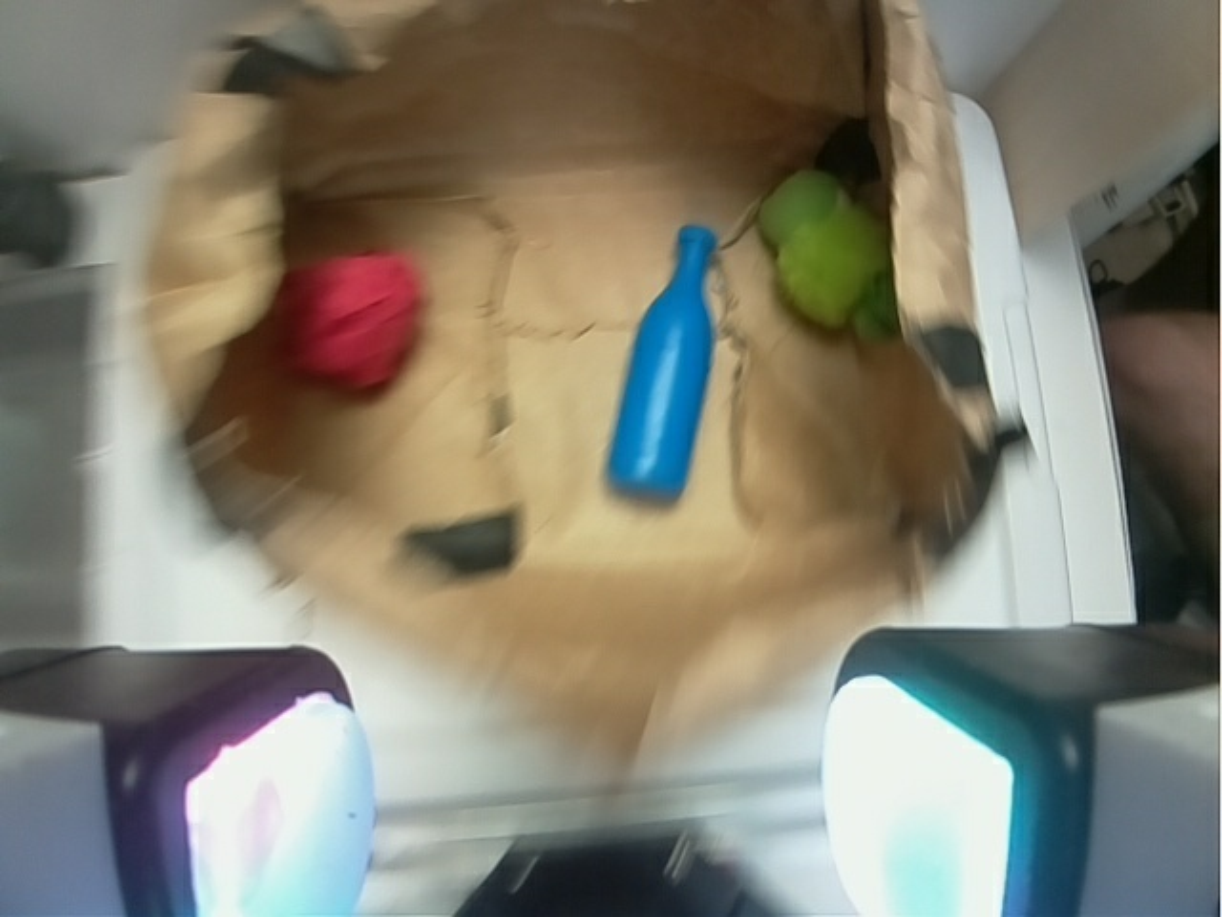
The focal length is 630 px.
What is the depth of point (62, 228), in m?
0.262
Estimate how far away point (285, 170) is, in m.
0.243
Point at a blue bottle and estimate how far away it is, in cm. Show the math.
Pixel: (673, 352)
Opposite edges: (633, 354), (709, 370)
Apparent size = √((709 − 633)² + (370 − 354)²) = 78 px
Actual size ≈ 3.1 cm
Depth = focal length × actual size ÷ apparent size = 630 × 3.1 ÷ 78 = 25.0 cm
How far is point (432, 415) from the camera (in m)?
0.255
